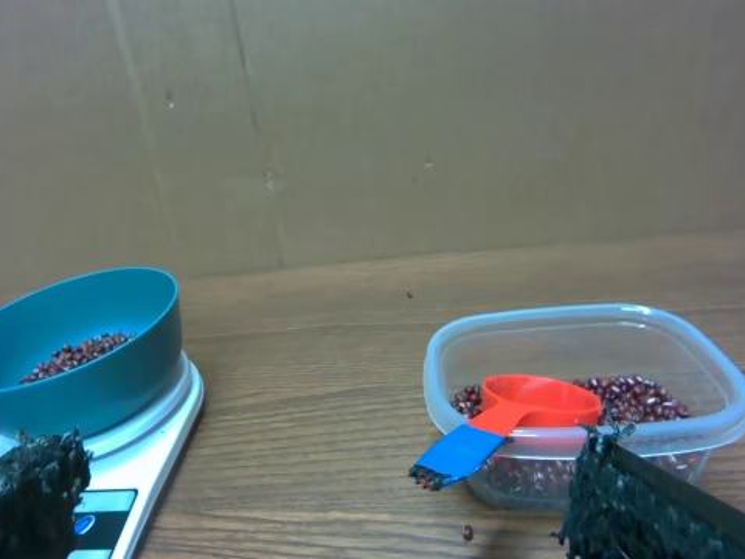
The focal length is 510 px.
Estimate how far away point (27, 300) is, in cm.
42.0
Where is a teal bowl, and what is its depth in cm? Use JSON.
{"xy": [121, 300], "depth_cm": 44.5}
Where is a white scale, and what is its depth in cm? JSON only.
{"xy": [138, 449], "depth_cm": 34.9}
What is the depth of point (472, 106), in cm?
54.7
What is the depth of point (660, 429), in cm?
23.1
